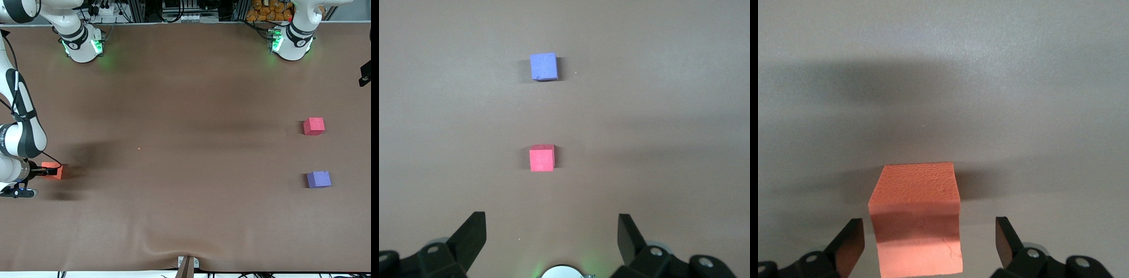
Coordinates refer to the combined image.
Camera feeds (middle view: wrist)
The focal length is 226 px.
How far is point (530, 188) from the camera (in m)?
0.669
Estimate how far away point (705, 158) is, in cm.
64.5
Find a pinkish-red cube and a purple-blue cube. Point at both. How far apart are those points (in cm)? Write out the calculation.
Pinkish-red cube: pixel (541, 158), depth ≈ 58.9 cm
Purple-blue cube: pixel (544, 65), depth ≈ 53.9 cm
Gap across the image ≈ 22.7 cm
Depth gap = 58.9 - 53.9 = 5.0 cm
Straight-line distance = √(gap across the image² + depth gap²) = √(22.7² + 5.0²) = 23.2 cm
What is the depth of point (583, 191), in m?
0.670
